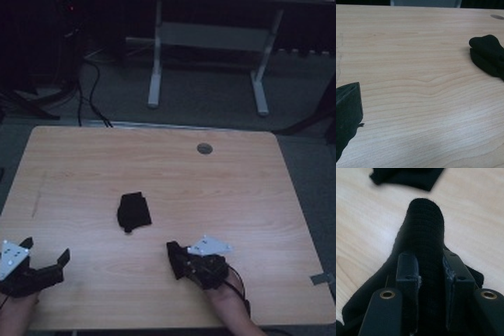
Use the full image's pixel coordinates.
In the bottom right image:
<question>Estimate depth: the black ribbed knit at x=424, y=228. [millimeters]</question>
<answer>It's 101 millimeters away.</answer>
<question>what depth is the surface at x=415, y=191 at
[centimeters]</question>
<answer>Depth: 21 centimeters.</answer>
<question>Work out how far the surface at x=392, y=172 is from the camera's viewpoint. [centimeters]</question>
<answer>The surface at x=392, y=172 sits about 21 centimeters away.</answer>
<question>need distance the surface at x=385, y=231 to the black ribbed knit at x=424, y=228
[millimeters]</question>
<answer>Around 85 millimeters.</answer>
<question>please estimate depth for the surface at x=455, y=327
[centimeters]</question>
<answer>About 8 centimeters from the camera.</answer>
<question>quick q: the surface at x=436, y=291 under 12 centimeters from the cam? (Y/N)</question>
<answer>Y</answer>
